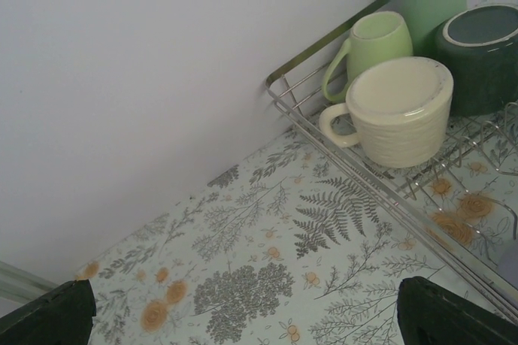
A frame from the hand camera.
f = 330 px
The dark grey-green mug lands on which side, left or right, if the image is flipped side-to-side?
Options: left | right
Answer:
left
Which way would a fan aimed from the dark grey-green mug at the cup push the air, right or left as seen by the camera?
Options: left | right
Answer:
left
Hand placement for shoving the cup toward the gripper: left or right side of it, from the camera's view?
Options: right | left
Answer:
right
